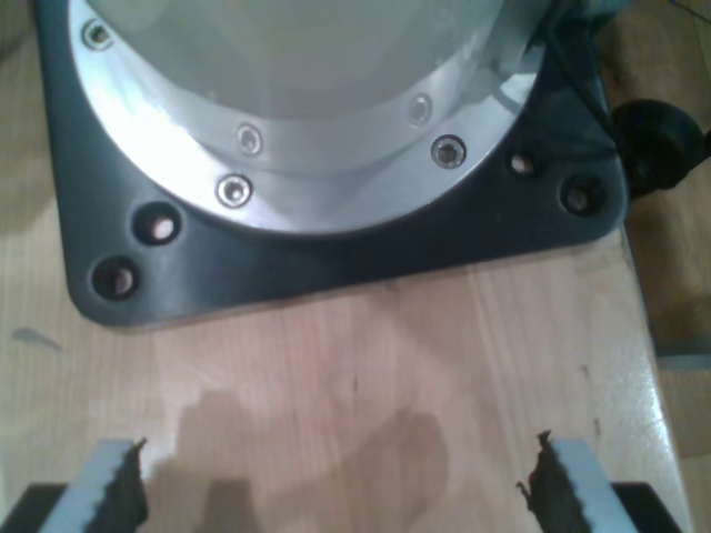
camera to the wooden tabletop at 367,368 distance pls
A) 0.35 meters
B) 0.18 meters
B)
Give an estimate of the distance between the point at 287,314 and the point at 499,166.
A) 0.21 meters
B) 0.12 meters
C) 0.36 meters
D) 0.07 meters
D)
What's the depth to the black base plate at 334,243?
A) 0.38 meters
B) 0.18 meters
B)
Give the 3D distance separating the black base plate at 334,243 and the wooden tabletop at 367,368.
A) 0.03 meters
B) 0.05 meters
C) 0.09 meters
A)
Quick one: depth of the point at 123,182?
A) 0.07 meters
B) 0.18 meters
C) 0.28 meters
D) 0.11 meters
B)
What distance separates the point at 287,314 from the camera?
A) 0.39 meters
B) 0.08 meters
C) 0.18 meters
C)
